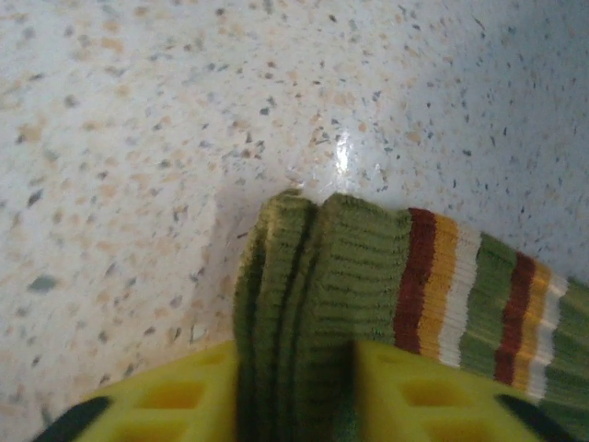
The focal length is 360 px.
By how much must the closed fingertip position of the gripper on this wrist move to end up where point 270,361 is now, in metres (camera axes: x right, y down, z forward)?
(-0.007, -0.003, -0.011)

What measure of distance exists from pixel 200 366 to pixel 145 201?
0.040m

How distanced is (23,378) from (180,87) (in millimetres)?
74

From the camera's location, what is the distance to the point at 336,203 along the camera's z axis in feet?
0.287

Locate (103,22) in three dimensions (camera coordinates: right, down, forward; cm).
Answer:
(-4.4, -4.7, 8.2)

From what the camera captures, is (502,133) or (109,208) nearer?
(109,208)

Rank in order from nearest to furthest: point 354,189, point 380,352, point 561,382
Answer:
point 380,352, point 354,189, point 561,382

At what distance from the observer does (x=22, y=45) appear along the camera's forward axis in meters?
0.076

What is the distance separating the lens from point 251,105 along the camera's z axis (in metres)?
0.096

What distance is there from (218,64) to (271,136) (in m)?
0.023

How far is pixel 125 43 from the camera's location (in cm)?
8.4

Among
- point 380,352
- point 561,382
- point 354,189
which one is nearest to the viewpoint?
point 380,352

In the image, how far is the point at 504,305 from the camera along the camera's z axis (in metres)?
0.122

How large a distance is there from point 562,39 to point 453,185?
0.293 ft

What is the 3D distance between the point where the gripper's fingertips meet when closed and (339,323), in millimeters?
16

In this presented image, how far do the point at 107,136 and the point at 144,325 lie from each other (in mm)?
45

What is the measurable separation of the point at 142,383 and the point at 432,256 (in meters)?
0.084

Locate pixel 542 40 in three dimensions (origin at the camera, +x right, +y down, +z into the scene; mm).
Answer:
(100, -75, 144)

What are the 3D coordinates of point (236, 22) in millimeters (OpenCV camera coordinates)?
(-16, -53, 95)

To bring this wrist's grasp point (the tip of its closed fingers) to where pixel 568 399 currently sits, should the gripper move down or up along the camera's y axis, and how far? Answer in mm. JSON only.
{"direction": "down", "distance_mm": 32}

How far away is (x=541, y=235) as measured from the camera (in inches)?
5.68

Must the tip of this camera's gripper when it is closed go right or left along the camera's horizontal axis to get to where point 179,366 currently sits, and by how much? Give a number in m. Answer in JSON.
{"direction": "left", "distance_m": 0.026}

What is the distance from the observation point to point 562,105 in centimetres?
15.0

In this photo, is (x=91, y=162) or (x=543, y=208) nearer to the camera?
(x=91, y=162)

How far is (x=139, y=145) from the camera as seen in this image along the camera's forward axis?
0.085 metres

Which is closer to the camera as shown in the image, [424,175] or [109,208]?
[109,208]

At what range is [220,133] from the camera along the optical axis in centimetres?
9.3
